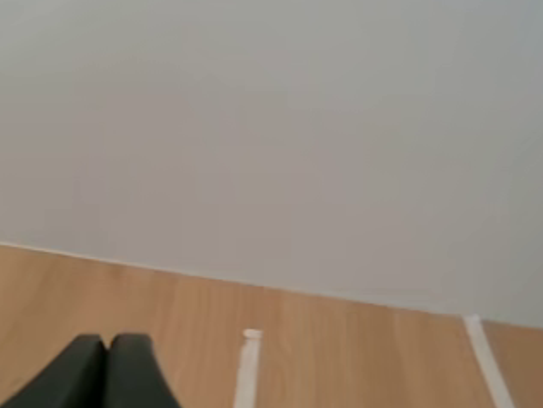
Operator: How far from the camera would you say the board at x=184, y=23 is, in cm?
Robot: Maybe 43.8 cm.
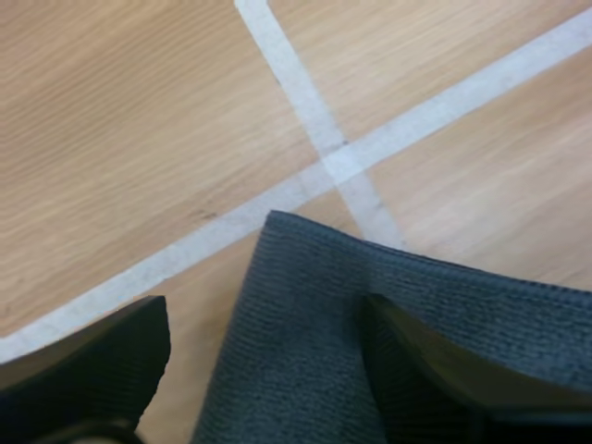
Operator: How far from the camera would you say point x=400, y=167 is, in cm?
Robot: Maybe 13.3 cm.
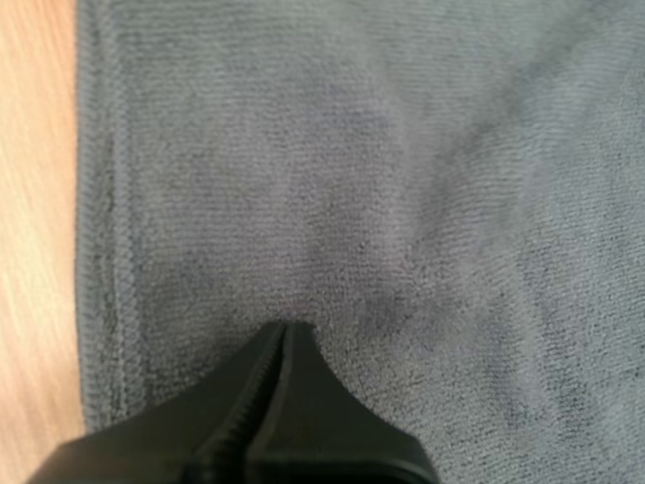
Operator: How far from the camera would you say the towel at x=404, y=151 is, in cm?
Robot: Maybe 13.9 cm.
